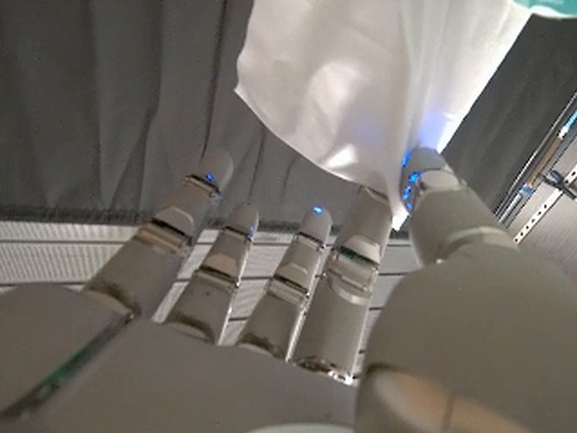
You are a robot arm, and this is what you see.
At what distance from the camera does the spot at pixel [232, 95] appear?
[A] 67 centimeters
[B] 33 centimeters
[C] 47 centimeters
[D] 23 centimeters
A
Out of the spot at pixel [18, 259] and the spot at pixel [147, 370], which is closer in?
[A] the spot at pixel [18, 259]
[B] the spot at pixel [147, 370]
B
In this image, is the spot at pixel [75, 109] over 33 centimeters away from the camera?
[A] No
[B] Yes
B
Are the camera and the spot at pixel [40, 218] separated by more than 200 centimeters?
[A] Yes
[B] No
B
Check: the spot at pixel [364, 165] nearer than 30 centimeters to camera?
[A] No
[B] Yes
B
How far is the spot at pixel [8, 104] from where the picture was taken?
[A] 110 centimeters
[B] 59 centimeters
B
